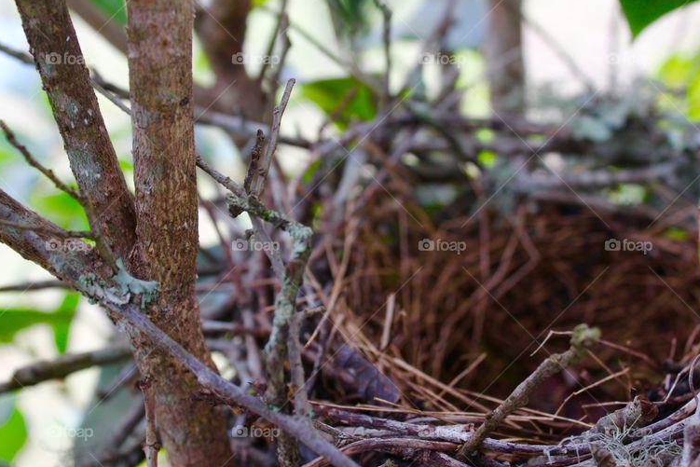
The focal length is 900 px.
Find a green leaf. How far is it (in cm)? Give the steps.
Location: (341, 99)
Opposite edges: (300, 87), (377, 109)
Size in the image = sqrt((377 - 300)**2 + (109 - 87)**2) = 80 px
True size ~ 2.8 cm
Depth = focal length * true size / size in the image = 900 * 2.8 / 80 = 31.5 cm
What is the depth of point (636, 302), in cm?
28.9
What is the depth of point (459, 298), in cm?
28.3
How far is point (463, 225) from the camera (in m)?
0.298
